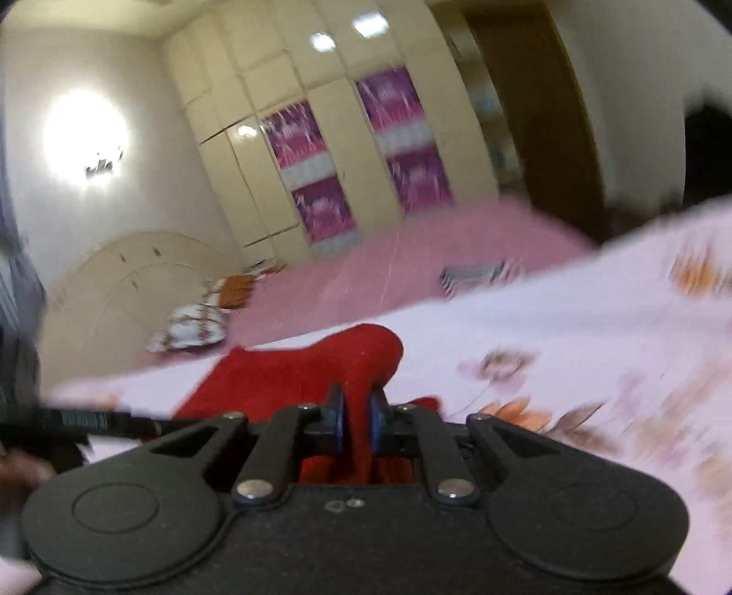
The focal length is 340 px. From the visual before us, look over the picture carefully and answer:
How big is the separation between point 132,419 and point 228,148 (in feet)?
8.801

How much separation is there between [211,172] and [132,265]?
4.052 ft

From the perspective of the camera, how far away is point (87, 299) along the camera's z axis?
1.229m

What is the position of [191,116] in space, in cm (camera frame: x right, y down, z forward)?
(-137.5, -162.1, 220.8)

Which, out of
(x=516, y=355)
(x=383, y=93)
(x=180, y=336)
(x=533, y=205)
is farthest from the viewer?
(x=533, y=205)

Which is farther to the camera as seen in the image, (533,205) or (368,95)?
(533,205)

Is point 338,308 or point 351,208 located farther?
point 351,208

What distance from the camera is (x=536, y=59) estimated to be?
6.453ft

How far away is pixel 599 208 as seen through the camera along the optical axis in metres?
2.474

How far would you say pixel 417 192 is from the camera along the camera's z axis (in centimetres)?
232.5

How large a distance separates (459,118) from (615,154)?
1.524m

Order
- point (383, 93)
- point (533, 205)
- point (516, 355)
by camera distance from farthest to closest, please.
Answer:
point (533, 205), point (383, 93), point (516, 355)

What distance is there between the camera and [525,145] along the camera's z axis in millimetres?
2375

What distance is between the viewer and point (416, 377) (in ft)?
0.876

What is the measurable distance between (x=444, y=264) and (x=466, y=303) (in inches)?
32.22

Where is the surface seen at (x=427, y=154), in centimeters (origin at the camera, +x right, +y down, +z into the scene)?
(47.5, -111.8, 218.7)

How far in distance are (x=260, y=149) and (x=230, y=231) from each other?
0.704 metres

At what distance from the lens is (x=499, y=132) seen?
236.3cm

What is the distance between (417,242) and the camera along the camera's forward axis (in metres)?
1.482

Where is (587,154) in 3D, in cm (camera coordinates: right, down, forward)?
(202.7, -141.8, 228.3)

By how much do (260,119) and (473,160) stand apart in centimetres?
159.9

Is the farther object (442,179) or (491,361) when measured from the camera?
(442,179)

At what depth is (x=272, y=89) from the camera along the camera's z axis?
2.070 meters
